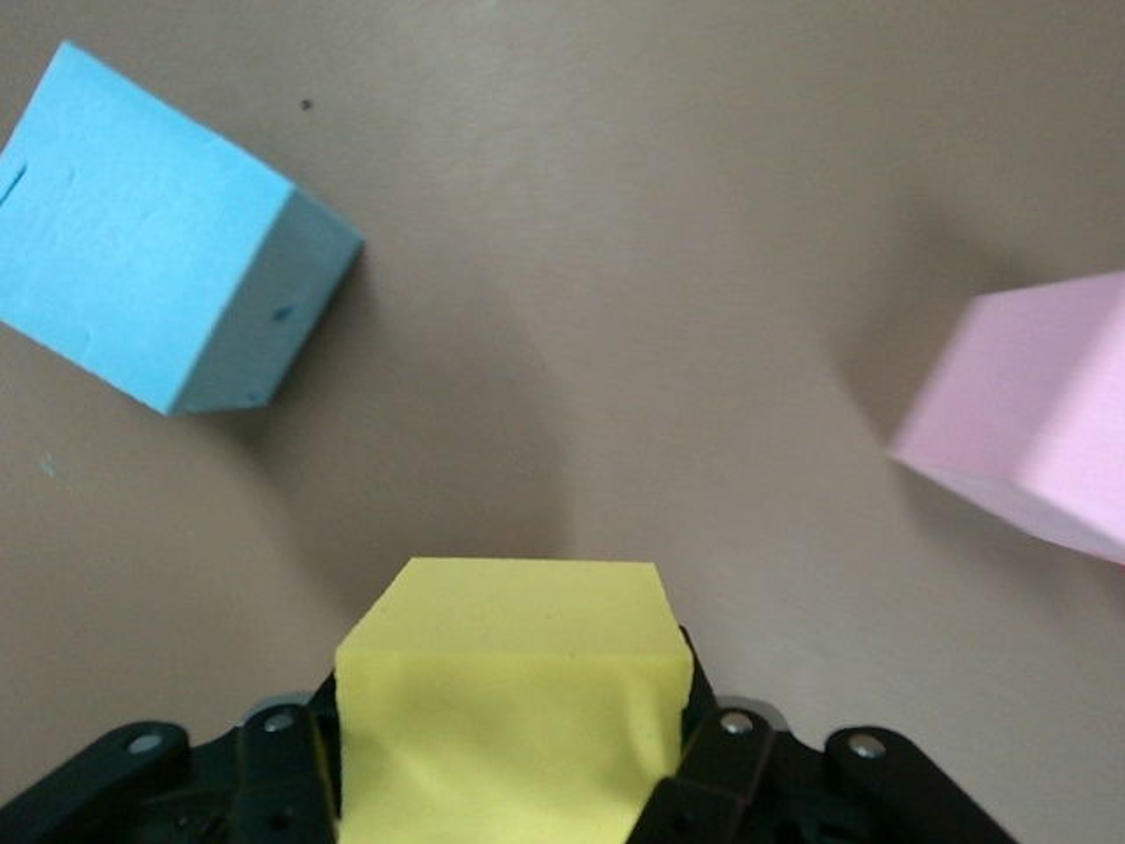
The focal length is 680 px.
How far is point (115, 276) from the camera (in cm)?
15.0
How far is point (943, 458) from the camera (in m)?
0.199
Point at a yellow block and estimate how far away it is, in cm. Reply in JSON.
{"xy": [507, 704], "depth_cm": 11.3}
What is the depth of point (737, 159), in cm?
21.3
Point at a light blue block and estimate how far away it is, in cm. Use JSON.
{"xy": [167, 229], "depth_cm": 15.0}
